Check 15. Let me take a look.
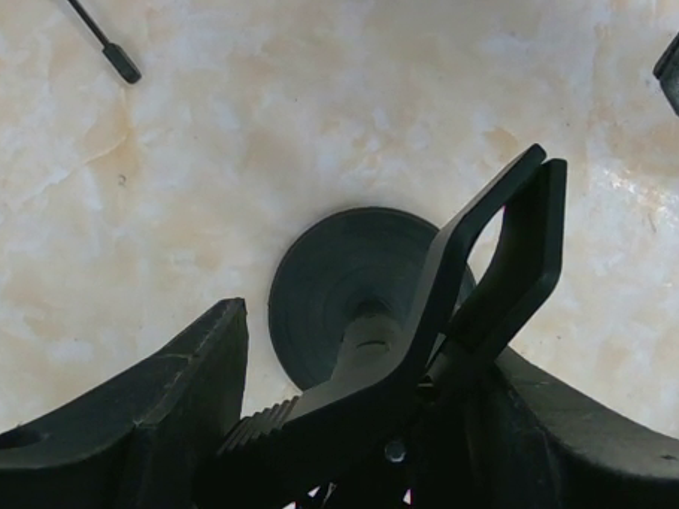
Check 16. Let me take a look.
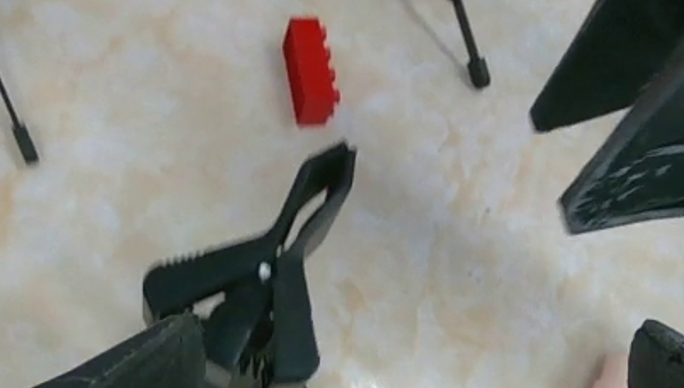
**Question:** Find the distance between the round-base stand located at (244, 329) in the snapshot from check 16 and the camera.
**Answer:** 19.8 centimetres

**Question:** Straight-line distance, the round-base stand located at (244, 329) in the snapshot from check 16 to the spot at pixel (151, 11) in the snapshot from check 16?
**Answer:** 35.9 centimetres

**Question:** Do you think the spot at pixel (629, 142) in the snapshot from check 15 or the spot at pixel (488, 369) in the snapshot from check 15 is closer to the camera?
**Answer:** the spot at pixel (488, 369) in the snapshot from check 15

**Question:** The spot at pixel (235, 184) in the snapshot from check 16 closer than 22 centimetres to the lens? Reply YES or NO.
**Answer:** NO

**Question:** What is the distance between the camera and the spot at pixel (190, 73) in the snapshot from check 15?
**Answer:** 34.4 centimetres

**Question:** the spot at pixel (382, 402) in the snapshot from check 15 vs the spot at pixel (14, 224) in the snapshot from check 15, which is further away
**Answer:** the spot at pixel (14, 224) in the snapshot from check 15

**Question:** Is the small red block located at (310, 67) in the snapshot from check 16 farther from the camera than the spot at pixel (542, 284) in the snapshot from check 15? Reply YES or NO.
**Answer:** YES

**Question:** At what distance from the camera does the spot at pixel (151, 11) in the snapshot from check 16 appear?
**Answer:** 50.6 centimetres

